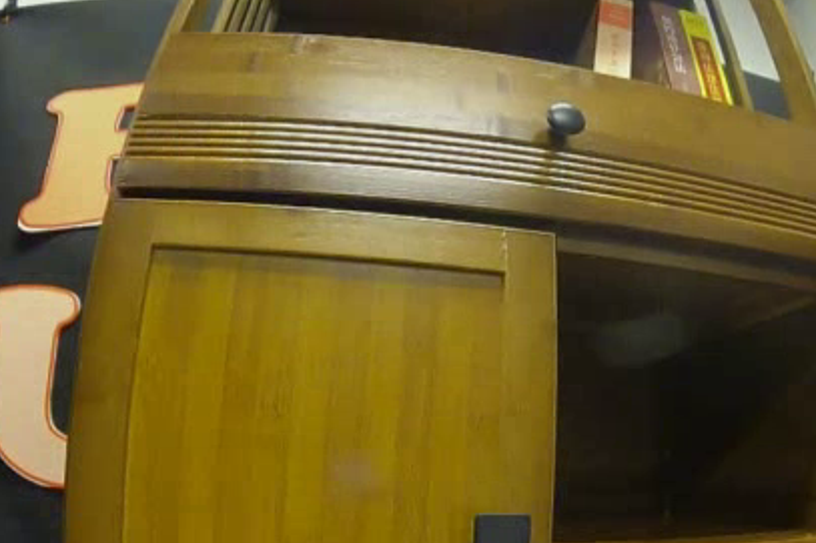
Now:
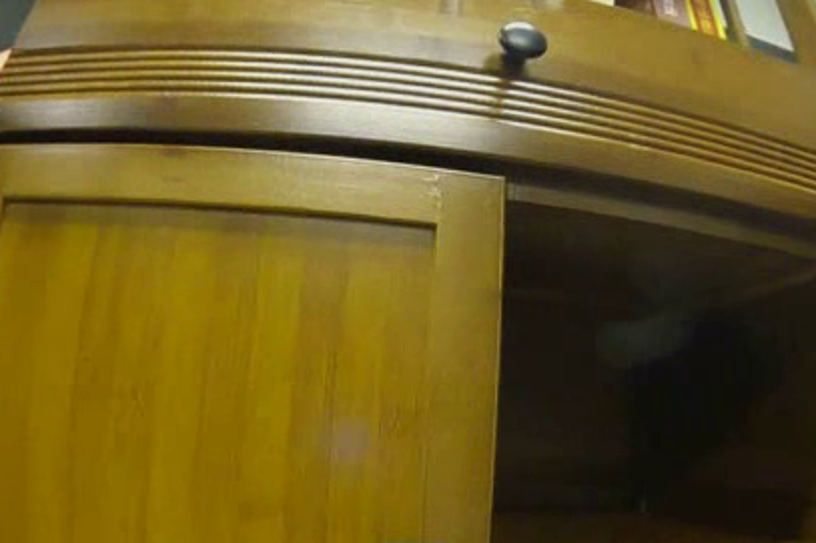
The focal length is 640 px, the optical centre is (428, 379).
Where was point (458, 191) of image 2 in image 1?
[520, 245]
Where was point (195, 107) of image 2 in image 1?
[308, 173]
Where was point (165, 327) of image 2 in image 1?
[298, 353]
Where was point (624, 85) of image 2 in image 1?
[644, 151]
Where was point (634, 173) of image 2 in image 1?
[655, 226]
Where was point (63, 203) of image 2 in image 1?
[204, 250]
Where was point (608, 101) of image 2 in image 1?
[632, 166]
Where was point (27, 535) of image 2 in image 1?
[178, 521]
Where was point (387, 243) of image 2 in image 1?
[468, 286]
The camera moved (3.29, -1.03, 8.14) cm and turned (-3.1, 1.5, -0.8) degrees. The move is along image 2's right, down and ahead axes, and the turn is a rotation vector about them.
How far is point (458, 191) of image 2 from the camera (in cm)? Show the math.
In image 1: (520, 245)
Lens distortion: too large to triangulate
Depth ~ 29.0 cm
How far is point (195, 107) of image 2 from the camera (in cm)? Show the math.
In image 1: (308, 173)
Lens distortion: too large to triangulate
Depth ~ 26.7 cm
